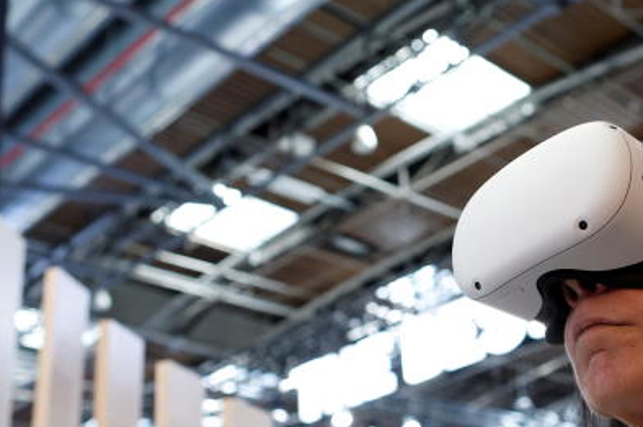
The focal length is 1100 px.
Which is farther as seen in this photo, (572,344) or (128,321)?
(128,321)

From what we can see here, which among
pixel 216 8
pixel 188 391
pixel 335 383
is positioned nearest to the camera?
pixel 188 391

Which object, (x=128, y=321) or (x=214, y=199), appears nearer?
(x=214, y=199)

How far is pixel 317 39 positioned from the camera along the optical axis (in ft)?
22.6

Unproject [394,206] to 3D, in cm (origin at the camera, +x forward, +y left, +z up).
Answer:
(838, -55, 5)

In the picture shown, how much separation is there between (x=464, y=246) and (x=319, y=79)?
19.9ft

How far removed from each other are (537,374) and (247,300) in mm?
2938

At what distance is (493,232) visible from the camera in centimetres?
92

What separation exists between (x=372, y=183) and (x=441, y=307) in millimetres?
1757

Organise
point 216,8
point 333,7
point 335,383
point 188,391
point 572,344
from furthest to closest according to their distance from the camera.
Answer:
point 335,383, point 333,7, point 216,8, point 188,391, point 572,344

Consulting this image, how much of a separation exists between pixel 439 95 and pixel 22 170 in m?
2.60

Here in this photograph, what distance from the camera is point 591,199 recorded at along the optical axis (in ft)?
2.78

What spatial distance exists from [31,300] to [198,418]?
22.2 ft

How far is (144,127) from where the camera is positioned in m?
6.61

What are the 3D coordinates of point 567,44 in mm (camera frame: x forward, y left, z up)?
(6747, -1510, 1043)

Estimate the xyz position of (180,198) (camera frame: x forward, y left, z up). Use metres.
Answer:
(7.48, 0.91, 0.09)

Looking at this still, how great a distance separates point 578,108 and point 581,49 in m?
0.53

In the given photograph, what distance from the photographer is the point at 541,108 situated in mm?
7098

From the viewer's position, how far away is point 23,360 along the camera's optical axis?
33.1 feet

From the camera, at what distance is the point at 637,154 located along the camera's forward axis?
867 millimetres

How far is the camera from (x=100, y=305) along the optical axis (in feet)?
27.9

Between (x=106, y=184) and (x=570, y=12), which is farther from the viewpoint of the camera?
(x=106, y=184)

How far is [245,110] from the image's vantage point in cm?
751
